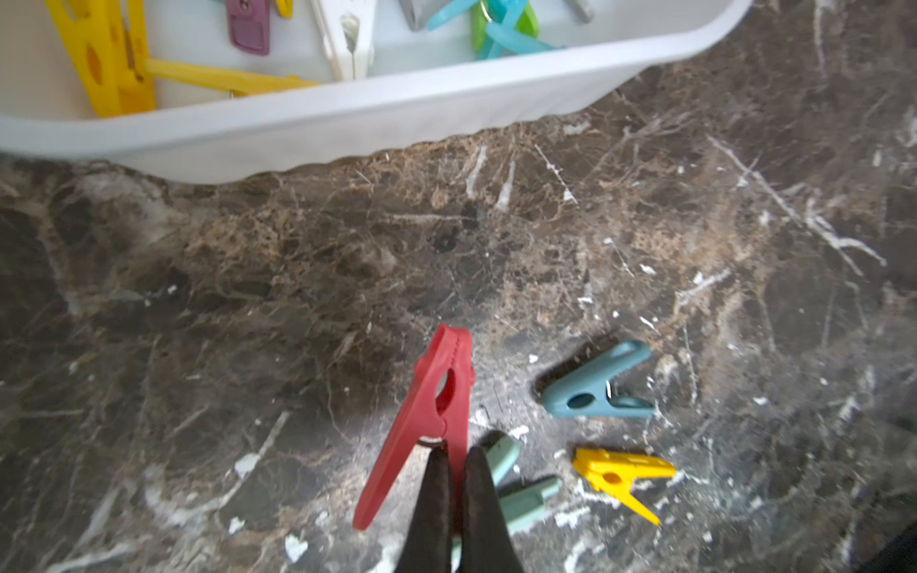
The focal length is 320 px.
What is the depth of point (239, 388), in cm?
12.7
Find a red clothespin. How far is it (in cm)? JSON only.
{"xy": [431, 397], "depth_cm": 8.5}
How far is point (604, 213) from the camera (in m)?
0.168
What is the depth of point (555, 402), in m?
0.149
